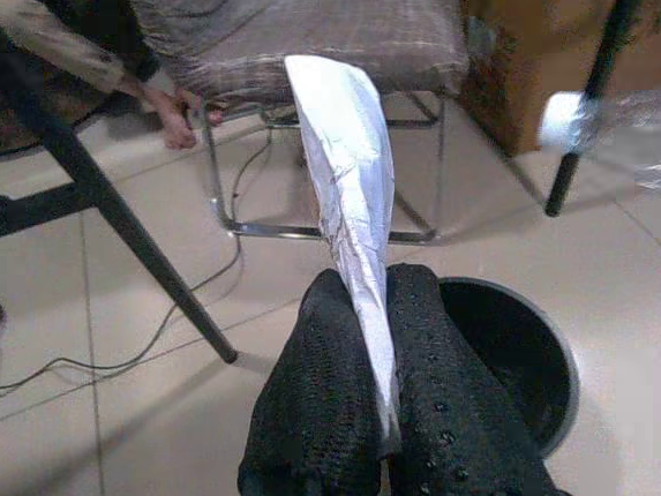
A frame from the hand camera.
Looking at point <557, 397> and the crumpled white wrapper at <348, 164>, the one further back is point <557, 397>.
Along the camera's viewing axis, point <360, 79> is 11.2 centimetres out.
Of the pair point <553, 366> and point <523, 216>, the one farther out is point <523, 216>.
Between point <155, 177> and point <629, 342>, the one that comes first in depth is point <629, 342>.
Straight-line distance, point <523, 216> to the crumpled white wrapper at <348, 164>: 91.8 centimetres.
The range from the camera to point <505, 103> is 96.7 centimetres.
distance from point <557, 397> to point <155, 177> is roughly 93.8 centimetres
